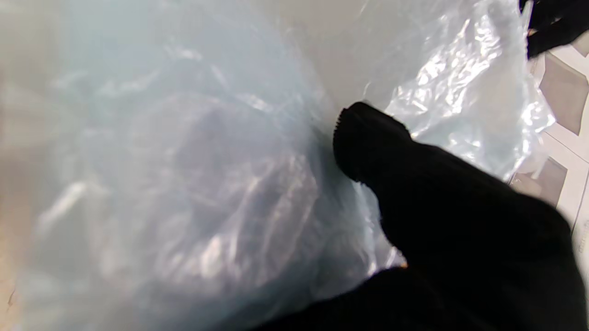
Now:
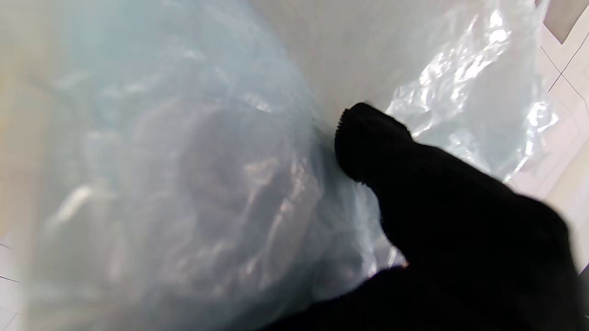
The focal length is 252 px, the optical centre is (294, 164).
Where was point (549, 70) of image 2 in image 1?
[575, 162]
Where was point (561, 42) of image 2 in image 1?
[575, 133]
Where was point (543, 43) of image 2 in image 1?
[557, 137]
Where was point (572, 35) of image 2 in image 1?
[583, 125]
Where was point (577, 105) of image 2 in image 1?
out of view
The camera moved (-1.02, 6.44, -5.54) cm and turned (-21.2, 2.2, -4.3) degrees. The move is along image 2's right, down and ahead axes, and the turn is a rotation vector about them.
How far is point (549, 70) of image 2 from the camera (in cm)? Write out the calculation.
Same point in image 1: (575, 162)
Lens distortion: too large to triangulate
Estimated depth ≈ 56.3 cm
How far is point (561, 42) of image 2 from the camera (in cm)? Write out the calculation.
Same point in image 1: (575, 133)
Lens distortion: too large to triangulate
Estimated depth ≈ 56.0 cm
